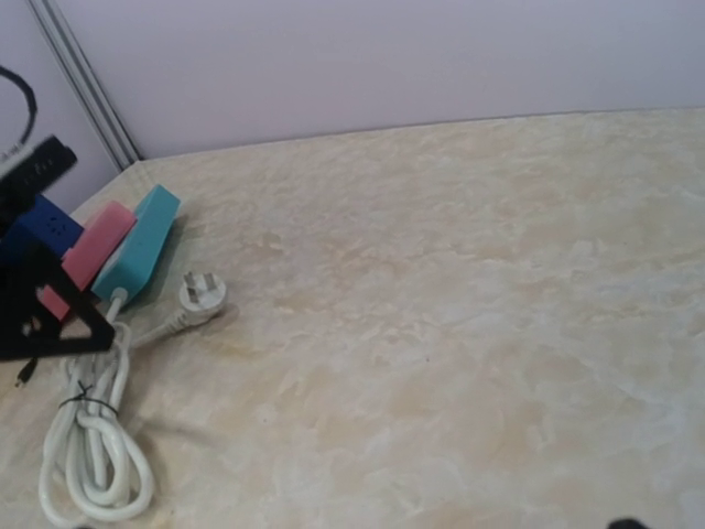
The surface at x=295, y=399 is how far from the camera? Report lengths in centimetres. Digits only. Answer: 32.0
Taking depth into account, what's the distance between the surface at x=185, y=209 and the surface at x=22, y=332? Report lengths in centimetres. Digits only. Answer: 35.6
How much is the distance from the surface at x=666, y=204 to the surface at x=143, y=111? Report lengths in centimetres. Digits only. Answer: 71.8
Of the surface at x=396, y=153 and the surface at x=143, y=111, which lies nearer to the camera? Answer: surface at x=396, y=153
